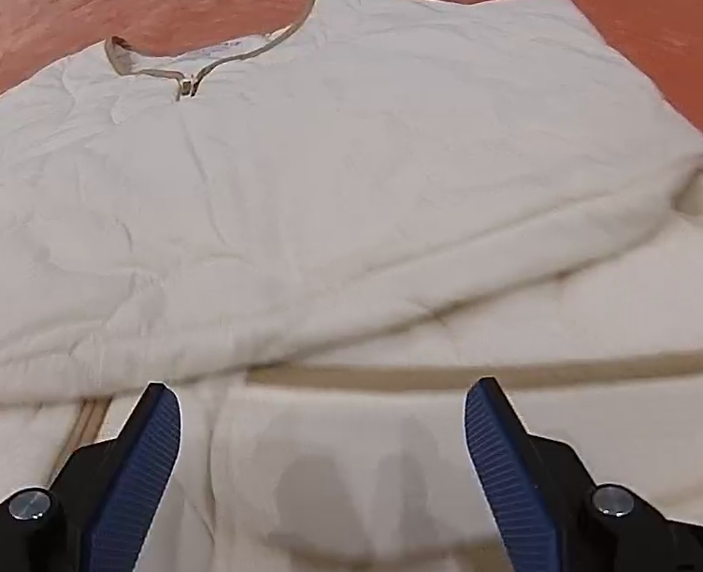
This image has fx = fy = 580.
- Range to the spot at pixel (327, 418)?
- around 0.173 metres
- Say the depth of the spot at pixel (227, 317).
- around 0.212 metres
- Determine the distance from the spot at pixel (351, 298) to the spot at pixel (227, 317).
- around 0.047 metres
